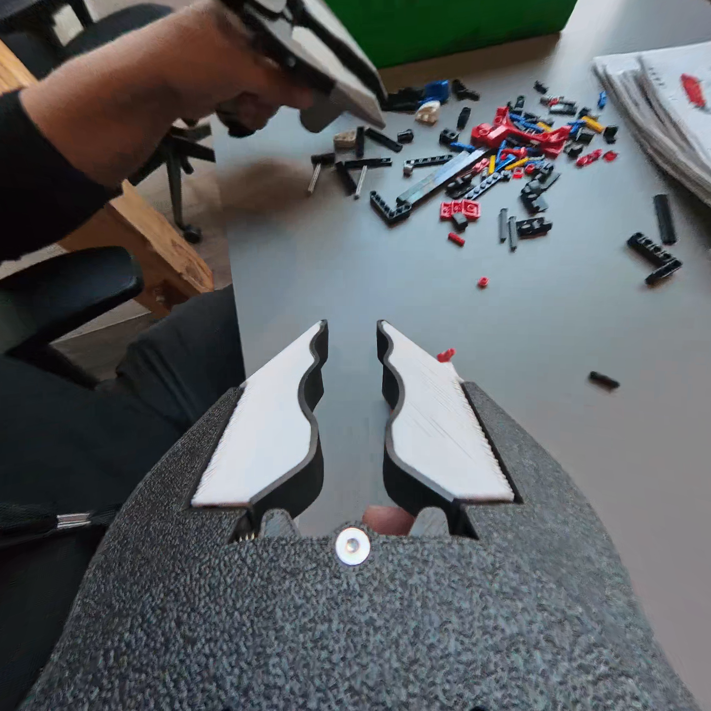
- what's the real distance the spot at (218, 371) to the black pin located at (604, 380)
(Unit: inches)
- 14.1 in
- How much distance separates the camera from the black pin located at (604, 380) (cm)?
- 19.5 cm
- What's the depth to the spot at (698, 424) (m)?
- 0.183 m
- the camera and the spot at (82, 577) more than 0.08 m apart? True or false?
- True
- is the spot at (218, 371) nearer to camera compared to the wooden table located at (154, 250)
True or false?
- True
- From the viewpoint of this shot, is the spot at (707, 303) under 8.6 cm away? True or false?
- False
